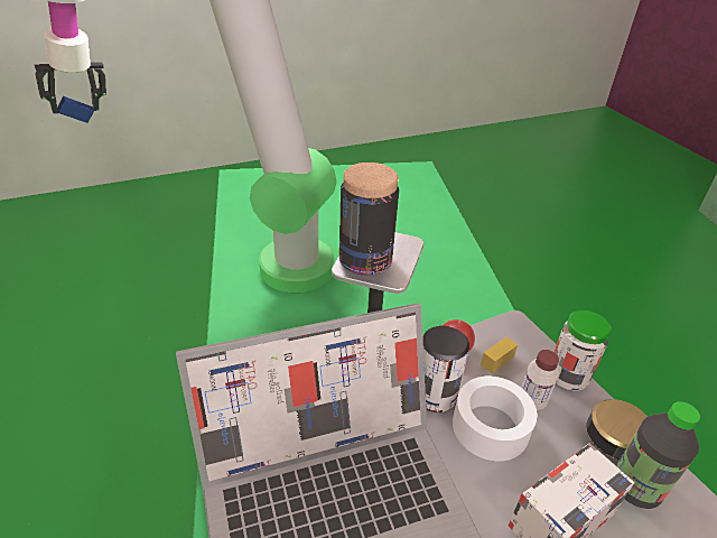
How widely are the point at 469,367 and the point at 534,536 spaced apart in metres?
0.292

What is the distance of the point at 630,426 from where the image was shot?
0.774 meters

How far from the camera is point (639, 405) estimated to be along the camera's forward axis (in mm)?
1870

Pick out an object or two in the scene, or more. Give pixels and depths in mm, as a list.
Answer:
- jar (368, 218): 677 mm
- block (75, 109): 1046 mm
- bottle (541, 378): 793 mm
- laptop (320, 433): 731 mm

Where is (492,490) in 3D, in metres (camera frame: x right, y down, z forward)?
(0.176, 0.291, 0.728)

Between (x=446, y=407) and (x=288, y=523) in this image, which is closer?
(x=288, y=523)

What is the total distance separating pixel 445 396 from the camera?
794 mm

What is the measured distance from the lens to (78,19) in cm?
238.4

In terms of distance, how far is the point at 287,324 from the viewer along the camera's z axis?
0.955m

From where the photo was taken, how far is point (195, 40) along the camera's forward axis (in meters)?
2.623

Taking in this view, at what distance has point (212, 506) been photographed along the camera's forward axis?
683 mm

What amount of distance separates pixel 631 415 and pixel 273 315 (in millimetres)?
582

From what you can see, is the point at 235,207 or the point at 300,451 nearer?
the point at 300,451

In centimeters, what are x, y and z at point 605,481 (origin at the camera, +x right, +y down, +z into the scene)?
(29.4, 25.3, 65.9)

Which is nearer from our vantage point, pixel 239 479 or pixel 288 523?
pixel 288 523

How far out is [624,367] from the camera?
6.571 feet

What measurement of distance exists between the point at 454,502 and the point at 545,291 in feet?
5.769

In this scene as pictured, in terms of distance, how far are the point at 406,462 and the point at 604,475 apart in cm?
24.4
